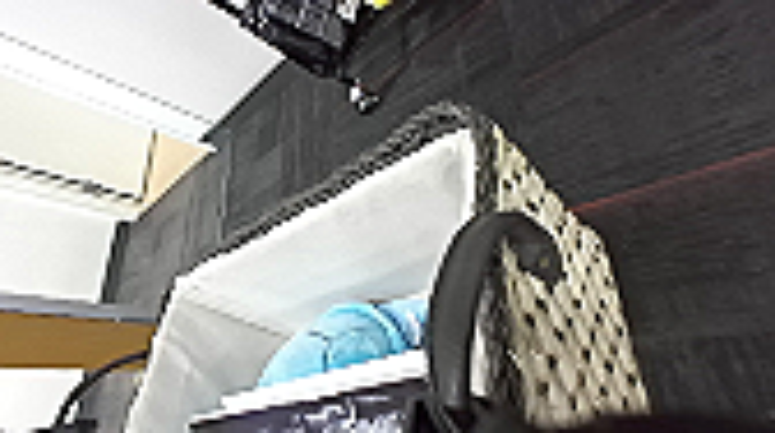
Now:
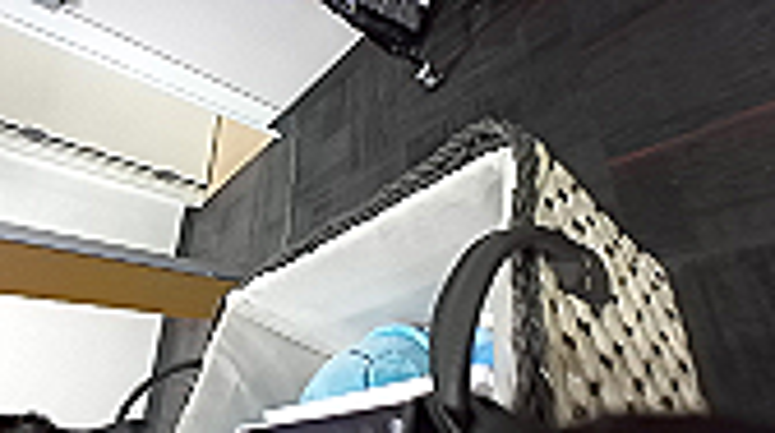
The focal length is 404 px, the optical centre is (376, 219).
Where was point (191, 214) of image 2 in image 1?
[124, 228]
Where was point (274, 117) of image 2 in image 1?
[205, 131]
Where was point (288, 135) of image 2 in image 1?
[223, 149]
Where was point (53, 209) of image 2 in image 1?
out of view
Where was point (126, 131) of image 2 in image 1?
[45, 141]
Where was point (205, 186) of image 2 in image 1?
[139, 199]
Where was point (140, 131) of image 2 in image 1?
[62, 140]
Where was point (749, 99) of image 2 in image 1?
[705, 153]
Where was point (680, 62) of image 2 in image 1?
[629, 102]
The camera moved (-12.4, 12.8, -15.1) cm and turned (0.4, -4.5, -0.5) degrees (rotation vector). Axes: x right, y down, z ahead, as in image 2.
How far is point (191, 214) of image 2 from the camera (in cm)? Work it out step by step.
Same point in image 1: (124, 228)
Lens distortion: small
With the camera's turn undone = (124, 228) rotated by (-0.4, 4.5, 0.5) degrees = (166, 228)
Disparity in x = 166 − 191 = -25 px
Pixels from centre = 166 − 376 = -210 px
Depth = (focal length × move right − pixels from centre × move ahead) ÷ disparity = (404 × (-12.4) − (-210) × (-15.1)) ÷ (-25) = (-5009.6 − 3171) ÷ (-25) = -8180.6 ÷ (-25) = 327.2 cm
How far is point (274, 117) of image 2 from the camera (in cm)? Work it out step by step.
Same point in image 1: (205, 131)
Lens distortion: small
With the camera's turn undone = (205, 131) rotated by (-0.4, 4.5, 0.5) degrees = (242, 135)
Disparity in x = 242 − 274 = -32 px
Pixels from centre = 242 − 376 = -134 px
Depth = (focal length × move right − pixels from centre × move ahead) ÷ disparity = (404 × (-12.4) − (-134) × (-15.1)) ÷ (-32) = (-5009.6 − 2023.4) ÷ (-32) = -7033 ÷ (-32) = 219.8 cm
